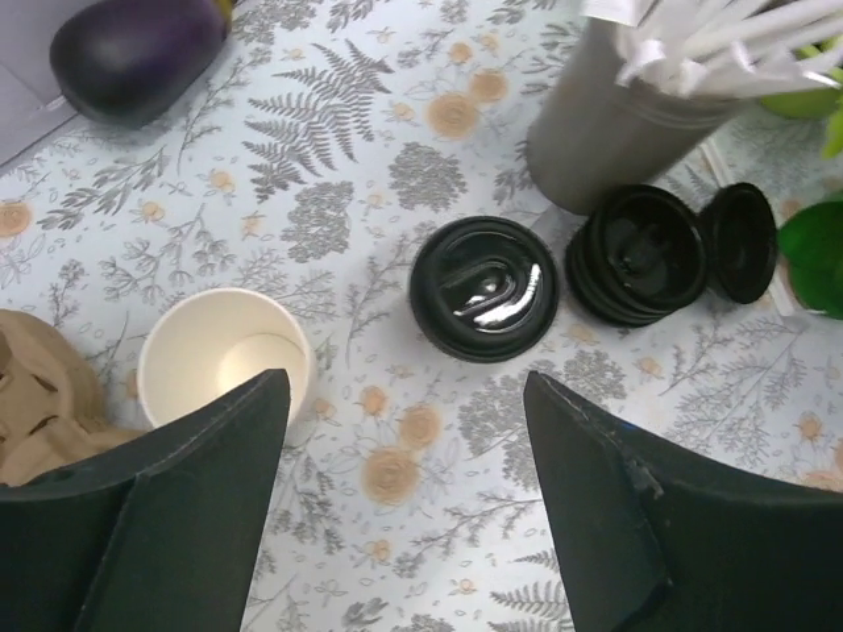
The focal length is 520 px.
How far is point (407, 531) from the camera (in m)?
0.368
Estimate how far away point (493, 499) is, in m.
0.374
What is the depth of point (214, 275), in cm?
39.2
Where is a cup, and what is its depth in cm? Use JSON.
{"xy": [227, 335], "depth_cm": 33.5}
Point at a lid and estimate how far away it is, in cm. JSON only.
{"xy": [484, 279], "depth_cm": 29.3}
